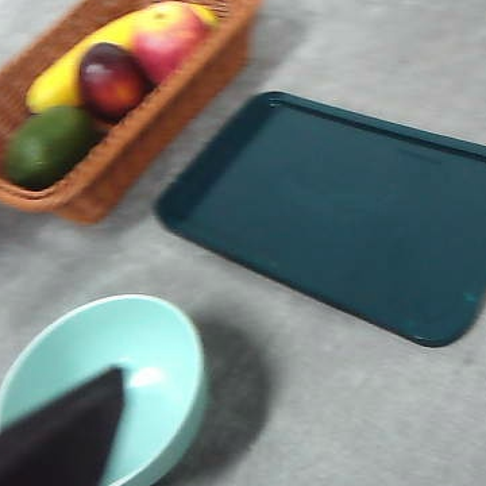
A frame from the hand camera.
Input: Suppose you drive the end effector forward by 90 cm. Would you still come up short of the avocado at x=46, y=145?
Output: nope
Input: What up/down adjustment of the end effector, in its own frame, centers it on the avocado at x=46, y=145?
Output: 3.6 cm down
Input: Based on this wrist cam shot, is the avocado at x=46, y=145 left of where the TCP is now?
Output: yep
